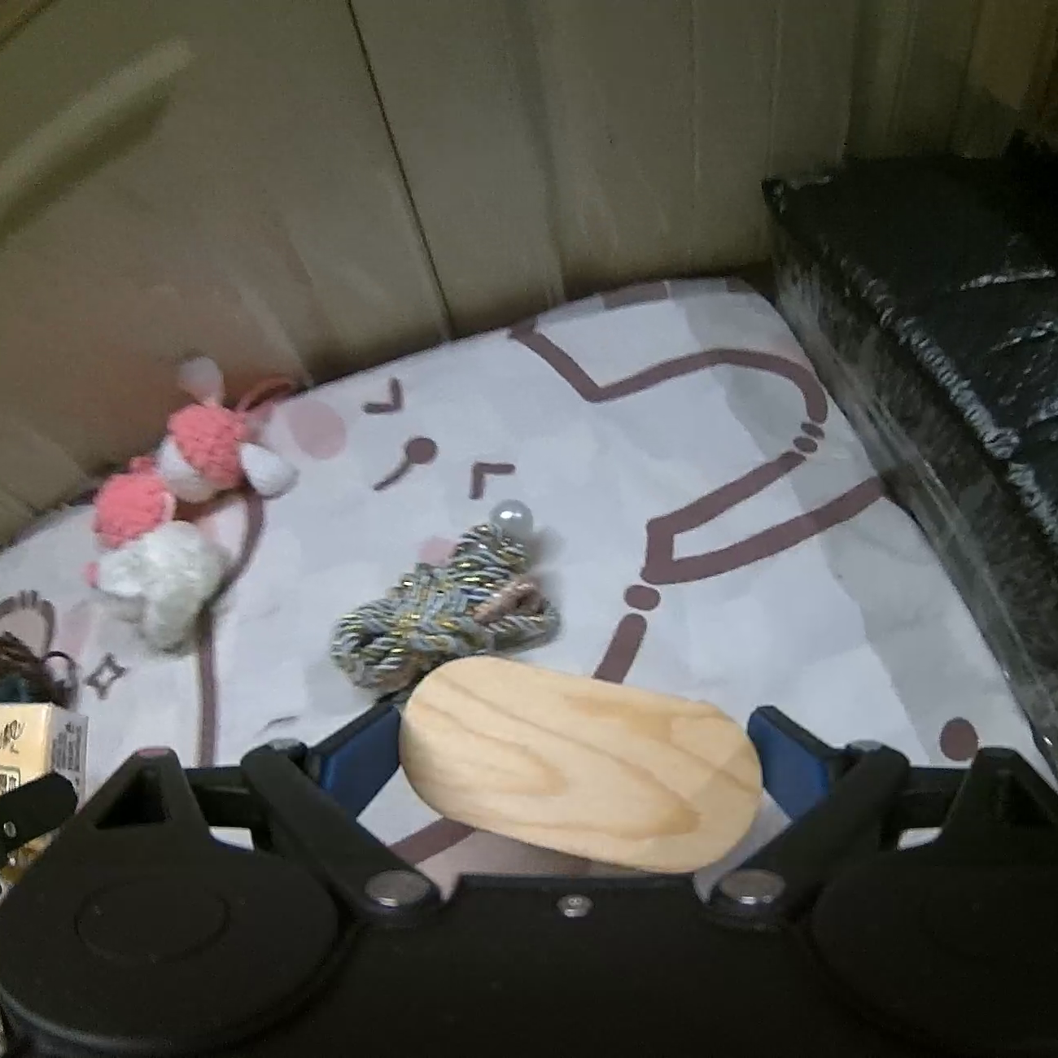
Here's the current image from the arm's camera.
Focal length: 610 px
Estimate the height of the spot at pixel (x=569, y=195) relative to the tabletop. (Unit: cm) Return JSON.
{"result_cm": 7.3}
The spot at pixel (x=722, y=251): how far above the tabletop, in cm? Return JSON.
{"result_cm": 1.6}
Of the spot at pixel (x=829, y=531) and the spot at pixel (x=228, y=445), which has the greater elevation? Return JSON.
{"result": "spot at pixel (x=228, y=445)"}
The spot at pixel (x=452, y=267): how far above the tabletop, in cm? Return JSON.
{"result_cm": 4.7}
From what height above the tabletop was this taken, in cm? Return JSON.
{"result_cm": 23.0}
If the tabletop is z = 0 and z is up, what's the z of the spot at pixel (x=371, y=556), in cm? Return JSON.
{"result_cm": 0.0}
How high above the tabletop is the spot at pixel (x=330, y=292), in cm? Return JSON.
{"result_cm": 5.7}
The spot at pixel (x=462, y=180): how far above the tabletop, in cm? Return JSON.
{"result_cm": 9.7}
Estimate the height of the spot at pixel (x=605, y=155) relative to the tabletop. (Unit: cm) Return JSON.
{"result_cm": 9.5}
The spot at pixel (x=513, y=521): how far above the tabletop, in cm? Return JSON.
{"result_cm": 2.6}
